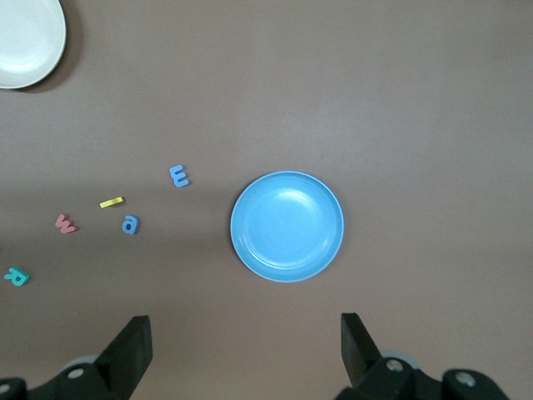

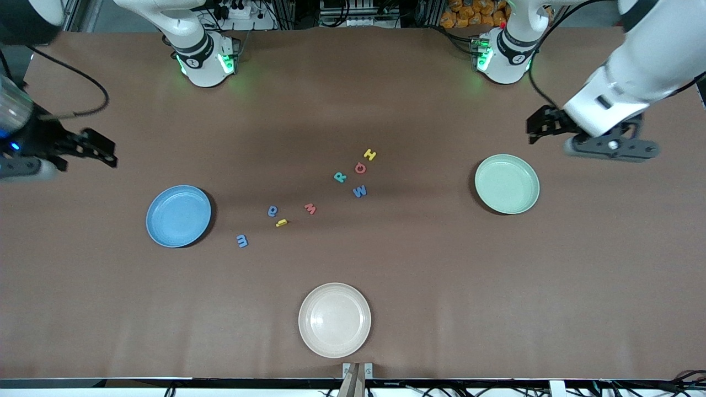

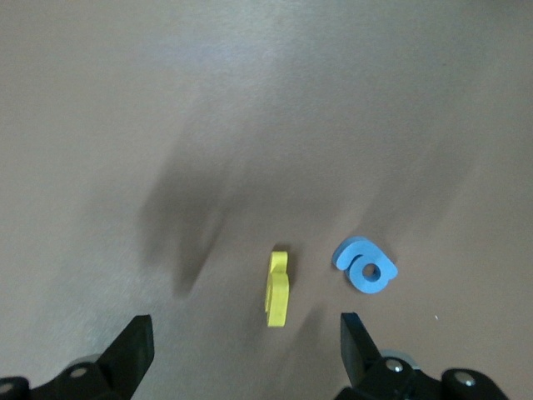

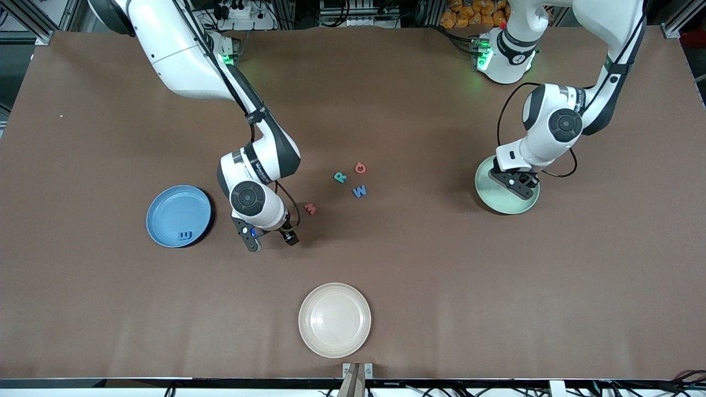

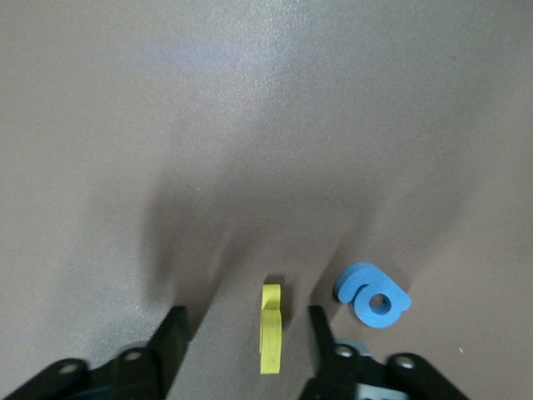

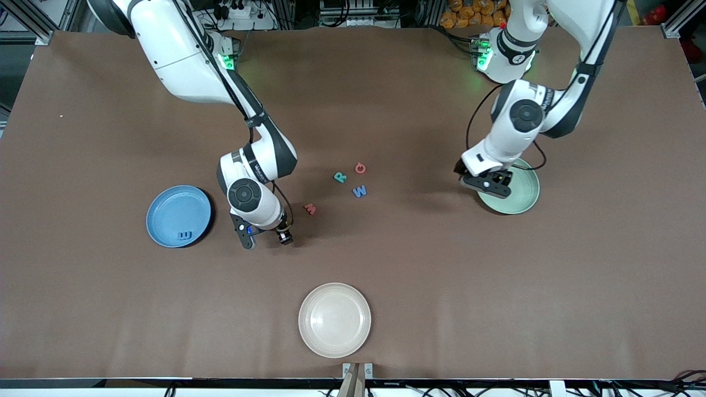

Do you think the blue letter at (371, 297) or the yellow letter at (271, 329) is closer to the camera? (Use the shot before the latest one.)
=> Should be the yellow letter.
